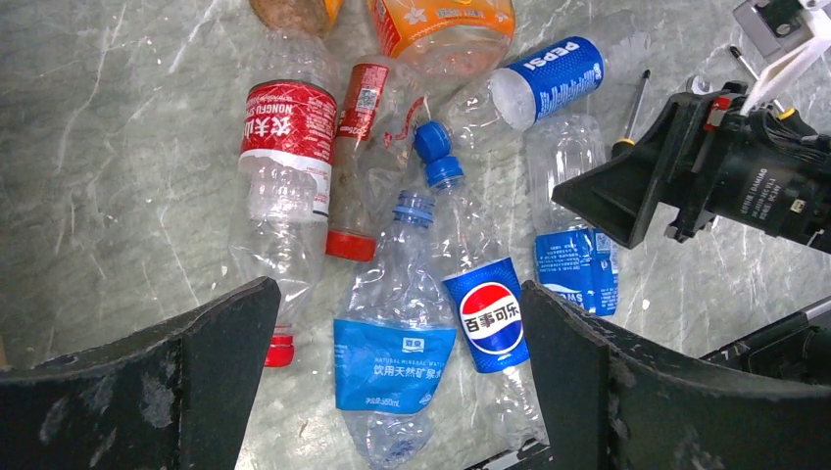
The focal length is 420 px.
[request] Sliding a ruler held flat across the picture from its top edge downward, which of the red cap at (350, 247) or the bottle at (396, 323) does the ruler reach first?
a: the red cap
b: the bottle
[reply] a
[request] If a level laser beam moves downward across the image from its top, which of the bottle at (396, 323) or the red cap at (350, 247) does it cross first?
a: the bottle
b: the red cap
[reply] b
